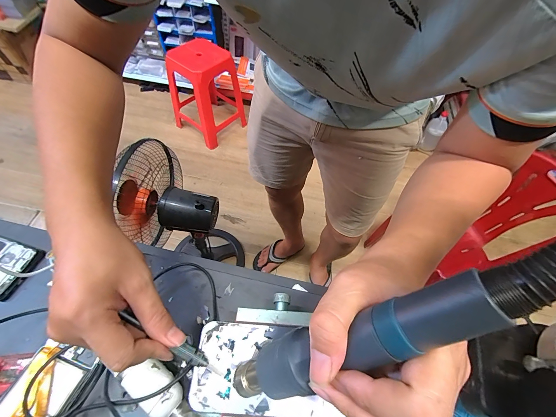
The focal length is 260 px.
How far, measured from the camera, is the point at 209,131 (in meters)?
1.411

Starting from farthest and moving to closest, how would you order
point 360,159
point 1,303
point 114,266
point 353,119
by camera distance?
point 360,159, point 353,119, point 1,303, point 114,266

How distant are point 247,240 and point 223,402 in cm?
99.2

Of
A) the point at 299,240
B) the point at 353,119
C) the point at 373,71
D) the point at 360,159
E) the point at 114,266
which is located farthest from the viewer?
the point at 299,240

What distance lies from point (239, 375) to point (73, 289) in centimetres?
15.1

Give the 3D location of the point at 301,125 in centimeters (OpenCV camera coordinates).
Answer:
(5.1, -17.9, 55.5)

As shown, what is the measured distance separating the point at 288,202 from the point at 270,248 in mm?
379

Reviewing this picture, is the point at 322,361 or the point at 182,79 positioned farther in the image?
the point at 182,79

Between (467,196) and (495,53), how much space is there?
13.7 cm

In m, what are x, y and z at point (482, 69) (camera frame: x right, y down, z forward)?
(0.184, -0.125, 0.231)

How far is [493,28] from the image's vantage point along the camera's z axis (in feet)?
0.665

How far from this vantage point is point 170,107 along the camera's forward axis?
165.3 centimetres

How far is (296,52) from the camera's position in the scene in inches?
11.34

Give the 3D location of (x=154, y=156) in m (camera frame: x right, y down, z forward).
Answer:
(-0.339, -0.142, 0.703)

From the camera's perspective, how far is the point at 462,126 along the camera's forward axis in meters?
0.301

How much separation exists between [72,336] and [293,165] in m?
0.571

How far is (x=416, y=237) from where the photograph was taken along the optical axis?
23.7 cm

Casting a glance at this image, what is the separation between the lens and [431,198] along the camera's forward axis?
275 mm

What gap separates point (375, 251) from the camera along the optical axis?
0.231 metres

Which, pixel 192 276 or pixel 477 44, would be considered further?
pixel 192 276

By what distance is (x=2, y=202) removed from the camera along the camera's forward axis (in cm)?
126.4

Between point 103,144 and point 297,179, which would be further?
point 297,179

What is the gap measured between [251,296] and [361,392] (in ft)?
0.777
